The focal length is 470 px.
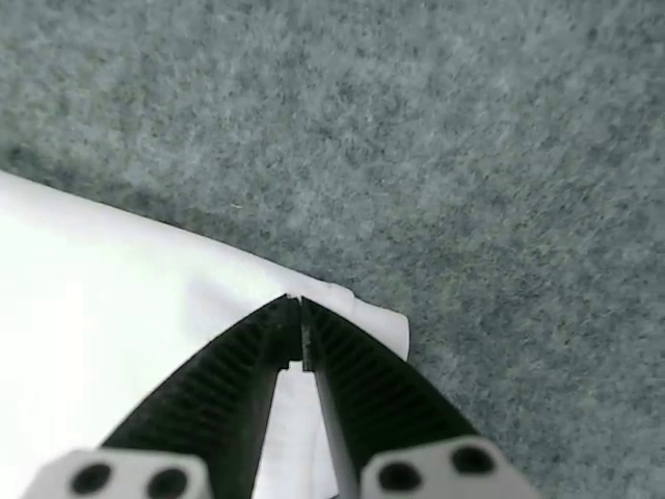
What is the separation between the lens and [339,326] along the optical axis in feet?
0.384

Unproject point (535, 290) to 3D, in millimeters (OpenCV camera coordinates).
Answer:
(62, 14, 140)

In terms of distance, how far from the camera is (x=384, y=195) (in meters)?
0.129

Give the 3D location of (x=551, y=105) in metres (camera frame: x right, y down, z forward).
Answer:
(0.058, -0.036, 0.123)

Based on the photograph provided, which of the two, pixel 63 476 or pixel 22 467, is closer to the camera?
pixel 63 476

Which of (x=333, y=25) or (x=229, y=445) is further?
(x=333, y=25)

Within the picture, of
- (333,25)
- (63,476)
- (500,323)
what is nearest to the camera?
(63,476)

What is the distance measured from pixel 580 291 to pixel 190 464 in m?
0.119

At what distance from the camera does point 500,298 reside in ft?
0.461

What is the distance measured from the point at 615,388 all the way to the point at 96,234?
0.538 ft

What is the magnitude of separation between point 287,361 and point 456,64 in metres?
0.087

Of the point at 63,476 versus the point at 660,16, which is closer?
the point at 63,476

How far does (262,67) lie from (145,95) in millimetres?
30

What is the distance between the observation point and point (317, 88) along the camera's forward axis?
0.392ft

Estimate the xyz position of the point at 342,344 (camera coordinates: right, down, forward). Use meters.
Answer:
(0.004, 0.024, 0.110)

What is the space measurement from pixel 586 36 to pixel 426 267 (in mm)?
71

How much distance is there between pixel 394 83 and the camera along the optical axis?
0.392 ft

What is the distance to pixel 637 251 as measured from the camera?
0.452 feet

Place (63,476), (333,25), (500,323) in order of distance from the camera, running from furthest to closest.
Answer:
1. (500,323)
2. (333,25)
3. (63,476)

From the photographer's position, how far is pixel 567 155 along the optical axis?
127 millimetres

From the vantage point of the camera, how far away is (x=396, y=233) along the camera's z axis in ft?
0.435

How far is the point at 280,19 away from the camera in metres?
0.114
